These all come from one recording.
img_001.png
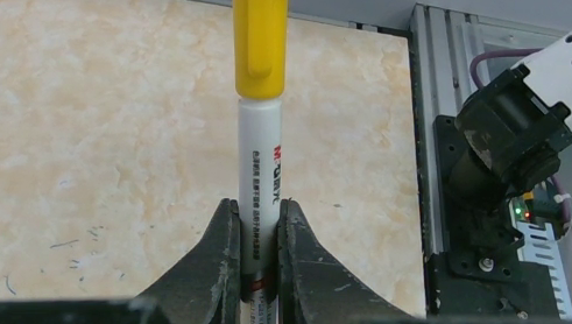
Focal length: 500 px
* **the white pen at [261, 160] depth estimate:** 4.5 in
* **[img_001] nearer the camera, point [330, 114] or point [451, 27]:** point [330, 114]
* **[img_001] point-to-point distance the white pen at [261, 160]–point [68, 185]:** 16.5 in
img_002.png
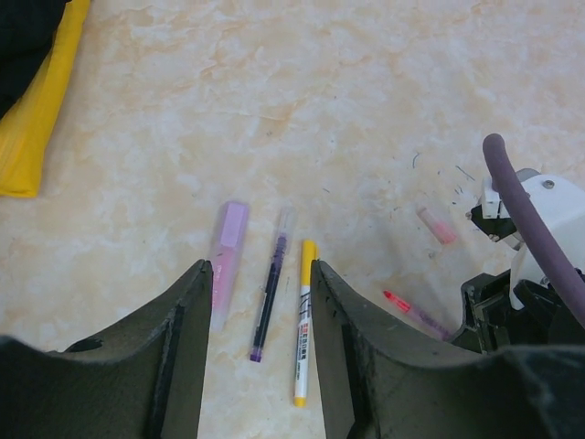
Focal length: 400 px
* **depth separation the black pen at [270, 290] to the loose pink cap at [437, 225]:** 2.2 in
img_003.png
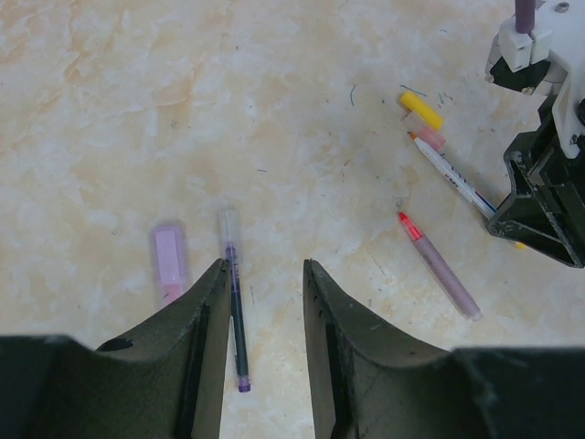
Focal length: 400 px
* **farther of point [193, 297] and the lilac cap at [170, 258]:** the lilac cap at [170, 258]
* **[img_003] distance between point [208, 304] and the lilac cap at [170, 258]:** 8.2 in
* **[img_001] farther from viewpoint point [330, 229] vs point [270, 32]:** point [330, 229]
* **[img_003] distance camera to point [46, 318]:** 11.5 in
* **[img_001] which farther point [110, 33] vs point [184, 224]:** point [110, 33]
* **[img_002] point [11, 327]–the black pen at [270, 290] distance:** 8.6 in
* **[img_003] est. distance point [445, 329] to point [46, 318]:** 12.5 in
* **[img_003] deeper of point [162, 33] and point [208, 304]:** point [162, 33]
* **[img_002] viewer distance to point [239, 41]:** 17.3 in
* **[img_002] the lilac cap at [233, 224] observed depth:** 13.9 in
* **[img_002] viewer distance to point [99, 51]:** 16.0 in
